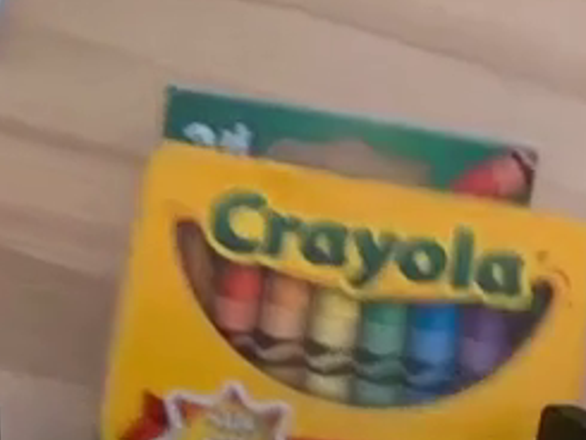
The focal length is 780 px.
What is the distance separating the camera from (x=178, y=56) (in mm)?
159

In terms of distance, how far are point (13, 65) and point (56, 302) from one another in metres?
0.050

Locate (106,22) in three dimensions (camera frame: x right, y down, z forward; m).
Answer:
(-0.039, -0.040, 0.160)

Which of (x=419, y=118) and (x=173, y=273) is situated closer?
(x=173, y=273)

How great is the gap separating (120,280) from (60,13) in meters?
0.058

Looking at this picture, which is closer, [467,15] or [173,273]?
[173,273]

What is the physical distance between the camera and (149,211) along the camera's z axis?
0.114 meters

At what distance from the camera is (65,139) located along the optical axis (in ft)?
0.508

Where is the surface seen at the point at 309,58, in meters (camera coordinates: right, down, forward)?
(0.003, -0.032, 0.160)

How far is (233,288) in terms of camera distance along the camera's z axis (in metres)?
0.112

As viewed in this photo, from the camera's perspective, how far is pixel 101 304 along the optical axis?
5.82 inches

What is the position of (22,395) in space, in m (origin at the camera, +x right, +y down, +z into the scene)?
(-0.053, 0.034, 0.144)

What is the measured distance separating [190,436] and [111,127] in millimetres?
73

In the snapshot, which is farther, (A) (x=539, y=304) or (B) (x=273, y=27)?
(B) (x=273, y=27)

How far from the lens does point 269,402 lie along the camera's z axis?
0.357ft

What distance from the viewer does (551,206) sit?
15.4 cm

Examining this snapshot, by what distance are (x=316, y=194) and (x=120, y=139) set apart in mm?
54

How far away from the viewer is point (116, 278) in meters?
0.149

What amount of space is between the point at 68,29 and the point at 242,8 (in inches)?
1.42

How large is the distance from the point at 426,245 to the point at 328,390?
0.087 feet

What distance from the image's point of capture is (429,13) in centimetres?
16.2
